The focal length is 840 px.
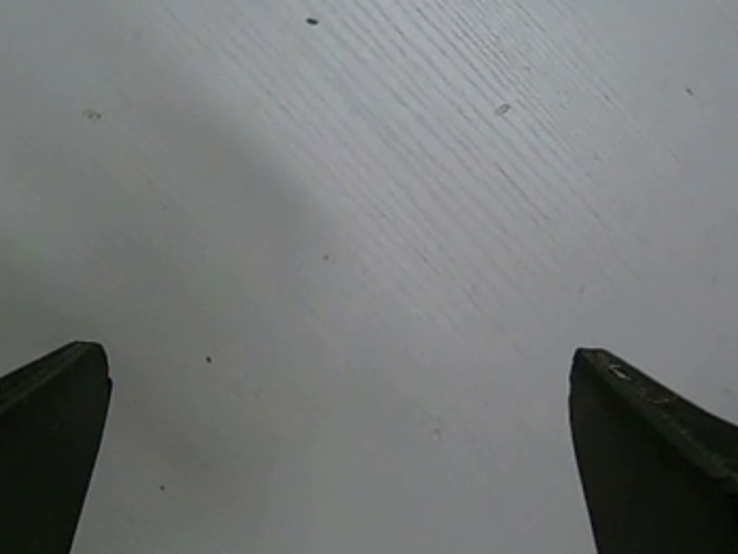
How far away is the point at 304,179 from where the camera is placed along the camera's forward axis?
29.0cm

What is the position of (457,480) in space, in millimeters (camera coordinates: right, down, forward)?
(34, 79, 322)

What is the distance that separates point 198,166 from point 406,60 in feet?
0.265

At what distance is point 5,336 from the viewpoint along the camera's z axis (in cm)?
27.8

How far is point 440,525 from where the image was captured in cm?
32.4

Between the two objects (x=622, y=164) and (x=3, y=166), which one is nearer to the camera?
(x=3, y=166)

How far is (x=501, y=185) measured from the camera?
1.001ft

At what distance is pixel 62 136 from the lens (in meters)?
0.271

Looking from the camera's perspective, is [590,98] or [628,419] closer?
[628,419]

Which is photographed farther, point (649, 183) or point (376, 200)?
point (649, 183)

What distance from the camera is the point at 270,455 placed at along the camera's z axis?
0.305m

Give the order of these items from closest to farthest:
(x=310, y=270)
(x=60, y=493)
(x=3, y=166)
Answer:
(x=60, y=493)
(x=3, y=166)
(x=310, y=270)

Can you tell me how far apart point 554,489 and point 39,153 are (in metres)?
0.229

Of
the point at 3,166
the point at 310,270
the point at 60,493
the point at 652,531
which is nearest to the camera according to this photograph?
the point at 652,531

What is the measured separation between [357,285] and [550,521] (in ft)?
0.415

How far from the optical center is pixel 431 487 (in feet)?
1.052

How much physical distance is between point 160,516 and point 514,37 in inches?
8.44

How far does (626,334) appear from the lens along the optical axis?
327mm

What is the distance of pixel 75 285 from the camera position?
0.280m

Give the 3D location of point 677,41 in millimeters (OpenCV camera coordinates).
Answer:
(115, -88, 310)

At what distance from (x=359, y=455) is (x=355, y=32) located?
6.01 inches

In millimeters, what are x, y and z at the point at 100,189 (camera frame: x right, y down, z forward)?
(-89, -29, 276)

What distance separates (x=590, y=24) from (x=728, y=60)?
59 millimetres
